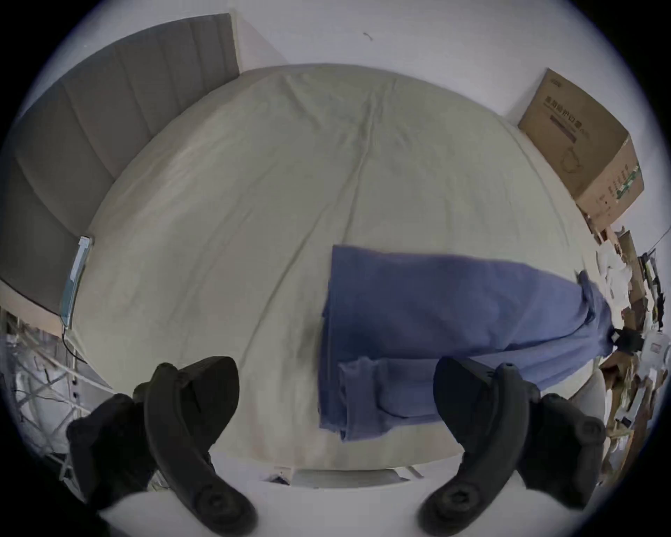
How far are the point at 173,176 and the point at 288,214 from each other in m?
0.237

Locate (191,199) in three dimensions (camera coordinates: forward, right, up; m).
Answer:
(0.217, -0.200, 0.096)

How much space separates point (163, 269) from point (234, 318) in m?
0.123

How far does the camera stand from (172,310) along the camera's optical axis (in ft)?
0.541

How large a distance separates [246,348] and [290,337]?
0.043m

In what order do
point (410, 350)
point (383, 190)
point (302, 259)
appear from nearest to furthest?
point (410, 350) < point (302, 259) < point (383, 190)

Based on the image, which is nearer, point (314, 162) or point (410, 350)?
point (410, 350)

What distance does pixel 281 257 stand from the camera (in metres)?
0.190

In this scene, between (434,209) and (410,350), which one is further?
(434,209)

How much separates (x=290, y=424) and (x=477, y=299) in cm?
21.7

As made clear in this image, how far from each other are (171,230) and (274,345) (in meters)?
0.204

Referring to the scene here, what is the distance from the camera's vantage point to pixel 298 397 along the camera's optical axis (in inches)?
5.74

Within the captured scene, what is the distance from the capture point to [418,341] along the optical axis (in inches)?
6.42

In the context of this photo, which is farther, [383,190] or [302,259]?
[383,190]

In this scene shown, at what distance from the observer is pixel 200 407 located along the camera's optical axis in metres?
0.045

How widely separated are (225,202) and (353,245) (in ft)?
0.547

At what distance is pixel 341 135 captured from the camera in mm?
268

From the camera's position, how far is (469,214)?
222 millimetres

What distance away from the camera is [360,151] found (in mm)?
253

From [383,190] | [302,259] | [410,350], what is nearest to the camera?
[410,350]

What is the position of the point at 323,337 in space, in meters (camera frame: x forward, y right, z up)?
(0.164, -0.011, -0.059)

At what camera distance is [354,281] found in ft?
0.598

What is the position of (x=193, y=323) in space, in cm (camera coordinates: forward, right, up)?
(16.3, -14.4, -5.4)
